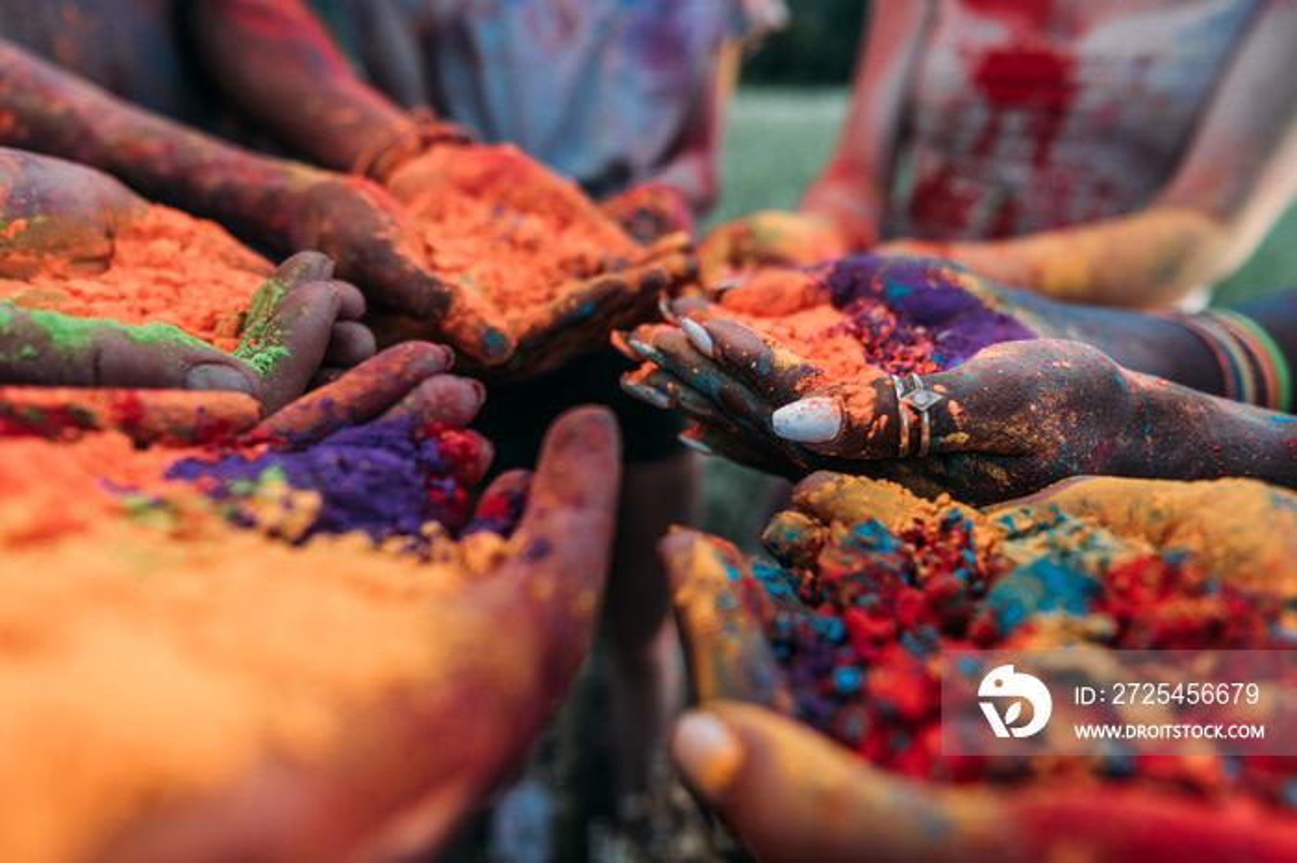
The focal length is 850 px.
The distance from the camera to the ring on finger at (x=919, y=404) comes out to 20.6 centimeters.
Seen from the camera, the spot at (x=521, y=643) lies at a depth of 16.4 centimeters.
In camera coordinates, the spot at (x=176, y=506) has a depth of 17.9 centimeters.
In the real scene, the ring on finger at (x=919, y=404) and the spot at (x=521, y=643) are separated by 11.1 centimeters, point to point.
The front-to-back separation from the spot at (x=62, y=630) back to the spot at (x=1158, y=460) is 8.5 centimeters.
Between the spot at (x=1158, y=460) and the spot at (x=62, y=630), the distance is 24.6 centimeters.
